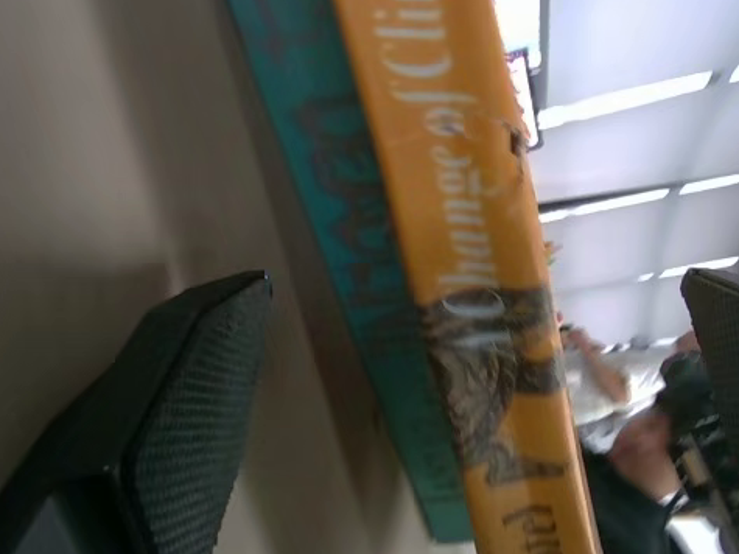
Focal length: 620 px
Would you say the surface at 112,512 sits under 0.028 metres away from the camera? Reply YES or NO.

NO

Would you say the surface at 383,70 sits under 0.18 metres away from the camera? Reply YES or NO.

YES

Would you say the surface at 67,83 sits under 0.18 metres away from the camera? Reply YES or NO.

YES

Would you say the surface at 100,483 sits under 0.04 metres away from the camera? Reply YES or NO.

NO

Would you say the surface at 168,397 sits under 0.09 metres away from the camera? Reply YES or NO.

YES

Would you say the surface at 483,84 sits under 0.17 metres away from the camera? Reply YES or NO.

YES

